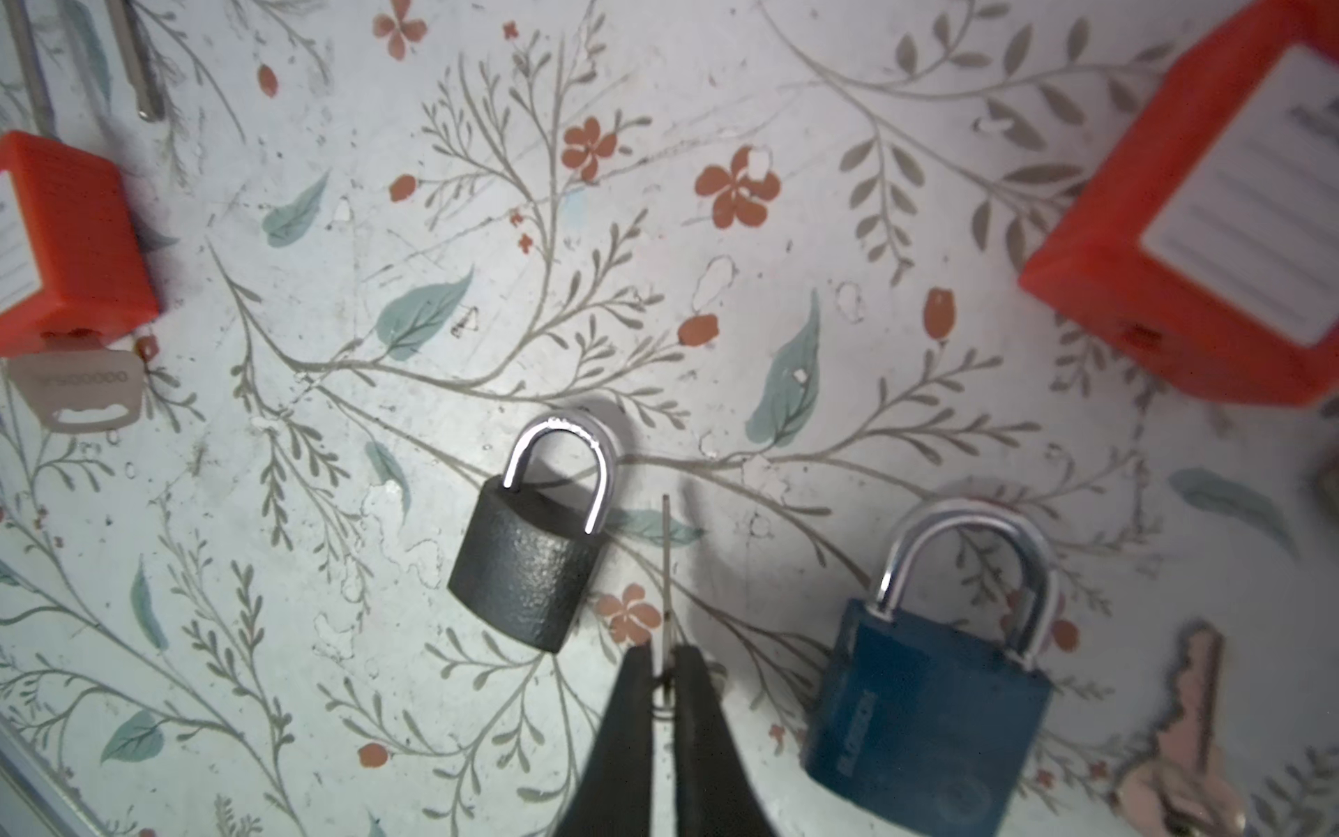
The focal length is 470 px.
[request] Locate the padlock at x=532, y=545 in 3D relative to the camera. Output x, y, z in metres, where the axes are x right, y up, z backward.
[reply] (-0.030, -0.030, -0.105)
[request] Where would the key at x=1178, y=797 be in the camera's coordinate system (x right, y up, z backward)? Give x, y, z in metres.
[reply] (0.102, -0.073, -0.093)
